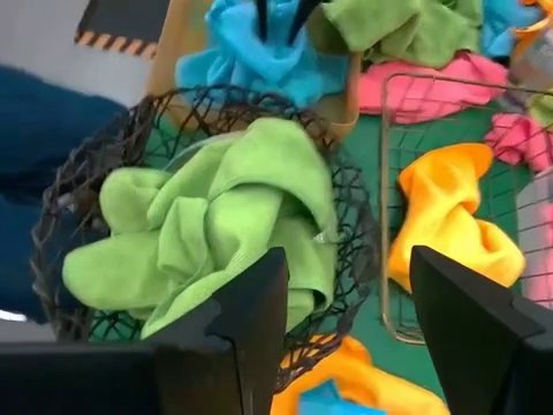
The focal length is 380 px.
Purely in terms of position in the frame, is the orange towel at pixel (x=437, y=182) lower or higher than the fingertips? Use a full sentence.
The orange towel at pixel (x=437, y=182) is higher in the frame.

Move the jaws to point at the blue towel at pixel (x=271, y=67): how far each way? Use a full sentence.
The alignment correction needed for the blue towel at pixel (x=271, y=67) in the end effector's frame is 56 mm left and 54 mm up.

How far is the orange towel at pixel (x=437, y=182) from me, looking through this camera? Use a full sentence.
The orange towel at pixel (x=437, y=182) has a depth from the camera of 465 mm.

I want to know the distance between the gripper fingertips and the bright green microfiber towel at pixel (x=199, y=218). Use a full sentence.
The gap between the jaw tips and the bright green microfiber towel at pixel (x=199, y=218) is about 231 mm.

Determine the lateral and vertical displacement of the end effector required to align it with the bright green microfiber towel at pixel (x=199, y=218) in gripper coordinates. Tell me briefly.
Move 105 mm left and 65 mm down.

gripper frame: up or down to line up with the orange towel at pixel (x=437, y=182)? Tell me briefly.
The gripper should go down.

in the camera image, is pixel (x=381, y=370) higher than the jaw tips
No.

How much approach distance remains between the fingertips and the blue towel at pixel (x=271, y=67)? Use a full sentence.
Measured along the approach axis, the fingertips are short of the blue towel at pixel (x=271, y=67) by 356 mm.

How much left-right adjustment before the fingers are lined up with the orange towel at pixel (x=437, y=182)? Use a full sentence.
In the left-right direction, the orange towel at pixel (x=437, y=182) is displaced from the claw by 146 mm right.

